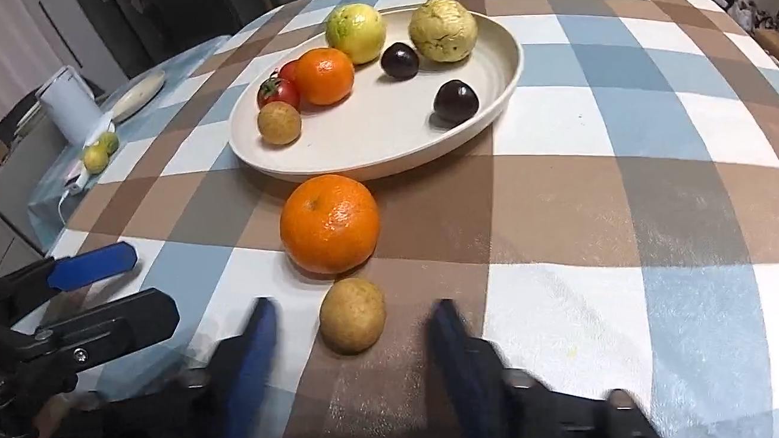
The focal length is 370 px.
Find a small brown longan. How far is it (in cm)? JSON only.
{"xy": [352, 315], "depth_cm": 12.0}
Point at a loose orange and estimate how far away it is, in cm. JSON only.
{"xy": [330, 223], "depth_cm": 13.7}
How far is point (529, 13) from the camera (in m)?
0.263
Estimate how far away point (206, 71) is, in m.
0.429
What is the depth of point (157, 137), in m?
0.341
